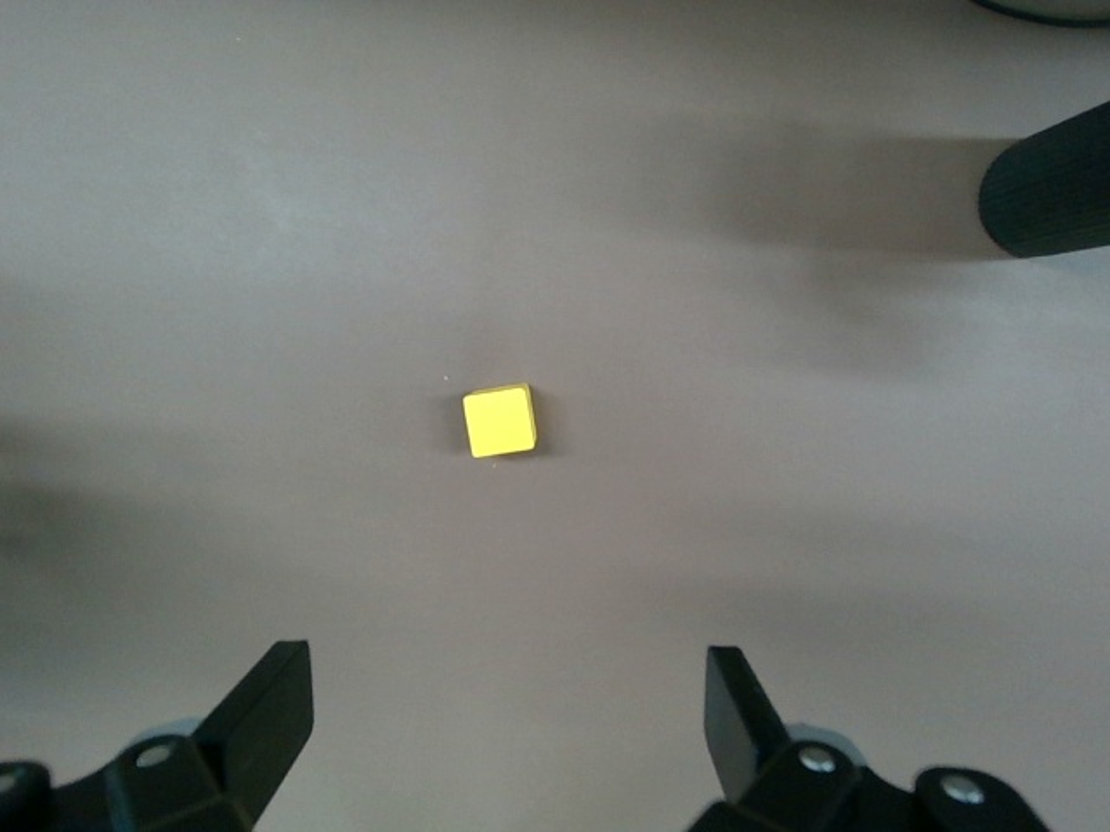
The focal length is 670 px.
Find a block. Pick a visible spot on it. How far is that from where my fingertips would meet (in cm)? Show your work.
Where the fingertips would meet: pixel (515, 663), depth: about 16.4 cm
Block: pixel (498, 422), depth: about 52.3 cm
Forward = object depth - fingertip depth = 52.3 - 16.4 = 35.9 cm
Right of the fingertips: about -3.6 cm
Down from the fingertips: about -5.7 cm
Distance = sqrt(forward^2 + right^2 + down^2) = sqrt(35.9^2 + (-3.6)^2 + (-5.7)^2) = 36.5 cm
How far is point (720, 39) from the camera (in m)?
0.53
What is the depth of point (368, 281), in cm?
56.3
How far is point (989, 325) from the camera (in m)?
0.56
